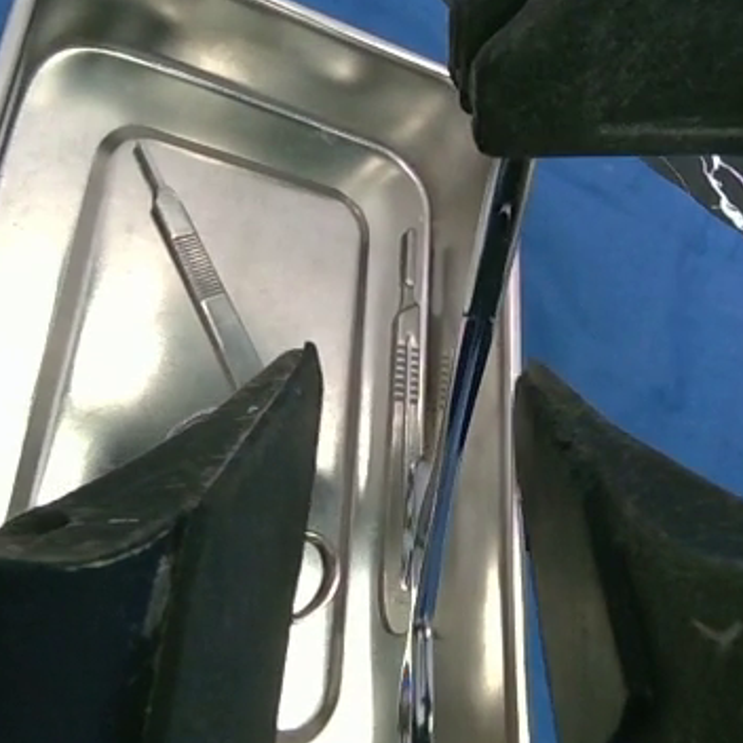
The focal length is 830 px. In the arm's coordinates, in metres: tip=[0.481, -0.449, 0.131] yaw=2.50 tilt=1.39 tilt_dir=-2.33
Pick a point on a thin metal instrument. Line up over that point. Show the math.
Thin metal instrument: at (482, 317)
Spot straight below the gripper: (411, 374)
Offset right in the picture ≈ -0.005 m, after correcting for the viewing angle (in raw pixels, the point is right of the landing spot)
Offset up in the picture ≈ -0.001 m
Picture right, in the arm's axes = (cos(yaw), sin(yaw)) = (cos(2.50), sin(2.50)) = (-0.801, 0.598)
Picture up, in the arm's axes = (-sin(yaw), cos(yaw)) = (-0.598, -0.801)
Move = offset right × picture right + offset up × picture up = -0.005 × (-0.801, 0.598) + (-0.001) × (-0.598, -0.801) = (0.005, -0.002) m
Target = tip + move = (0.481, -0.449) + (0.005, -0.002) = (0.486, -0.451) m
Length of the move = √(0.005² + (-0.002)²) = 0.005 m
Already lined up (within 0.02 m)? 0.005 < 0.02, so yes
